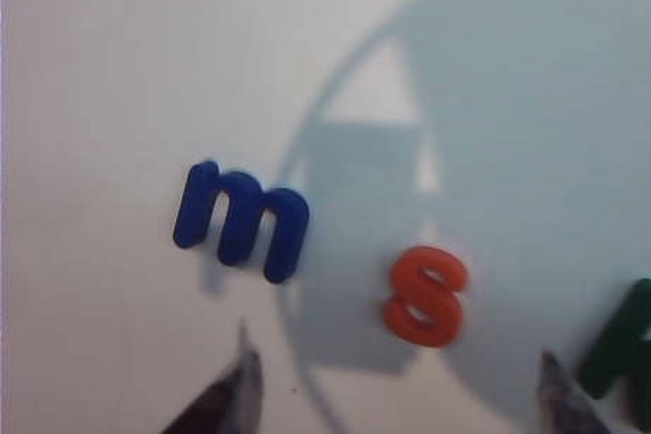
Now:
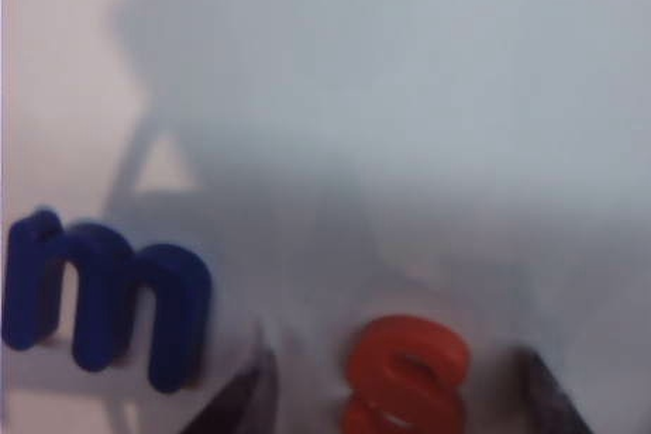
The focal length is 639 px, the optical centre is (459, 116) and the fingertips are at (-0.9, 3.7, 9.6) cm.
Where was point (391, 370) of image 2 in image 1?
[418, 280]
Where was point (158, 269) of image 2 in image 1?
[279, 203]
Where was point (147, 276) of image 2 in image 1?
[271, 206]
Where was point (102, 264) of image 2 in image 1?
[243, 196]
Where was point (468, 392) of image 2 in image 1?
[465, 298]
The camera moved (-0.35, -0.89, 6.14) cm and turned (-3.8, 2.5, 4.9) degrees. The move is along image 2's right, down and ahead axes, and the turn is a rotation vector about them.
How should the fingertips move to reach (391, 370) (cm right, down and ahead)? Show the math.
Match in image 1: (418, 280)
Lens distortion: small
Without the rotation = (418, 280) rotated by (3.8, -2.5, -4.9) degrees = (403, 240)
Shift in y = 240 − 370 = -130 px
Pixels from centre = 240 − 116 = 124 px
Depth = (focal length × move down − pixels from centre × move ahead) / shift = (639 × (-0.89) − 124 × 6.14) / (-130) = (-568.71 − 761.36) / (-130) = -1330.07 / (-130) = 10.2 cm
Right of the camera = (x − centre x) × depth / focal length = (391 − 459) × 10.2 / 639 = -1.1 cm
Down from the camera = (y − centre y) × depth / focal length = (370 − 116) × 10.2 / 639 = 4.1 cm
From the fingertips = (right, down, depth) − fingertips = (-1.1, 4.1, 10.2) − (-0.9, 3.7, 9.6) = (-0.2, 0.4, 0.6) cm
Between the fingers? yes
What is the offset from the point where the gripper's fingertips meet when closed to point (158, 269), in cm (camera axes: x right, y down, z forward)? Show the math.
Match in image 1: (279, 203)
Lens distortion: small
Without the rotation = (279, 203) rotated by (3.8, -2.5, -4.9) degrees = (256, 177)
Shift in x = 256 − 158 = 98 px
Pixels from centre = 256 − 459 = -203 px
Depth = (focal length × move right − pixels from centre × move ahead) / shift = (639 × (-0.35) − (-203) × 6.14) / 98 = (-223.65 − (-1246.42)) / 98 = 1022.77 / 98 = 10.4 cm
Right of the camera = (x − centre x) × depth / focal length = (158 − 459) × 10.4 / 639 = -4.9 cm
Down from the camera = (y − centre y) × depth / focal length = (269 − 116) × 10.4 / 639 = 2.5 cm
From the fingertips = (right, down, depth) − fingertips = (-4.9, 2.5, 10.4) − (-0.9, 3.7, 9.6) = (-4.0, -1.2, 0.8) cm
Between the fingers? maybe
